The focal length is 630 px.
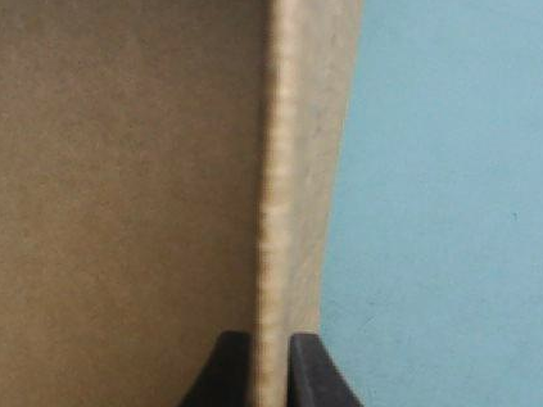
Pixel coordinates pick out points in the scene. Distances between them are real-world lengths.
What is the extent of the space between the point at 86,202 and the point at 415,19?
0.361m

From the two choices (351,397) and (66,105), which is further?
(66,105)

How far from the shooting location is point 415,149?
0.455 m

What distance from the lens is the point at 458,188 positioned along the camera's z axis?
1.460 ft

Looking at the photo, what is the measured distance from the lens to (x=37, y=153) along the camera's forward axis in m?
0.211

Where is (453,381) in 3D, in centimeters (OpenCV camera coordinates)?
(11.3, 11.1, 39.6)

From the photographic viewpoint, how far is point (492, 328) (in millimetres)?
409

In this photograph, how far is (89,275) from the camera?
21.6 centimetres

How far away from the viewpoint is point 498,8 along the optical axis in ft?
1.643

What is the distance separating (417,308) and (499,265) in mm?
64

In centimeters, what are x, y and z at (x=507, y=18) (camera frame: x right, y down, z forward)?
(18.2, -14.2, 49.7)

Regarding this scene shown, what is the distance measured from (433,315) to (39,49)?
299 millimetres

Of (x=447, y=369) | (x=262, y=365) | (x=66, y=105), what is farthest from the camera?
(x=447, y=369)

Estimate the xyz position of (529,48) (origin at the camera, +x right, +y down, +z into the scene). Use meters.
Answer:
(0.195, -0.117, 0.488)

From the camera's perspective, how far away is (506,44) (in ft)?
1.604

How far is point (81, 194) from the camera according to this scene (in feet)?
0.695

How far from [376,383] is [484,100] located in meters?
0.221

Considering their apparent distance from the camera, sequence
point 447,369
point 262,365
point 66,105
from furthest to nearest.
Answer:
point 447,369 > point 66,105 > point 262,365

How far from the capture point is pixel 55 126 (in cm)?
20.9

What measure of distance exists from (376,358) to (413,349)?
25mm

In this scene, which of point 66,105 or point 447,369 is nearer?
point 66,105

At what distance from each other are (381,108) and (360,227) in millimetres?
95

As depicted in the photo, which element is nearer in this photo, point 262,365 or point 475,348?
point 262,365
